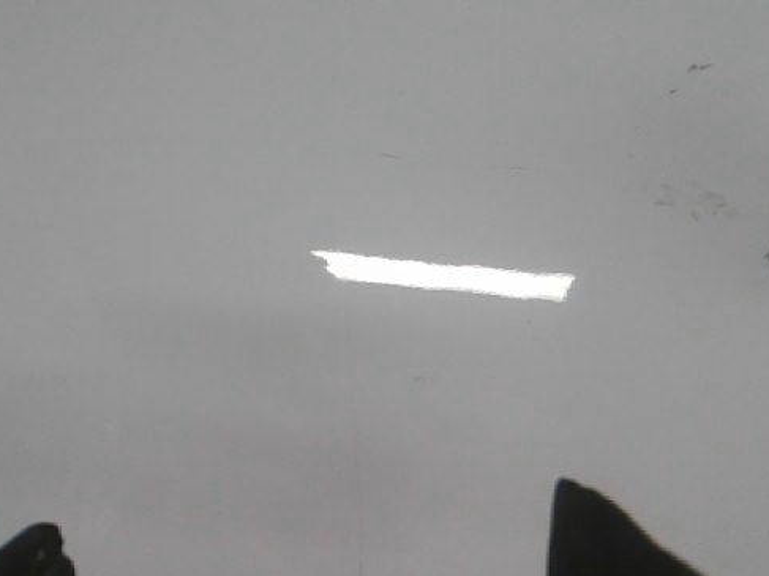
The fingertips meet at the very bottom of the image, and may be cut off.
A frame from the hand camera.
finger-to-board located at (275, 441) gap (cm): 24.0
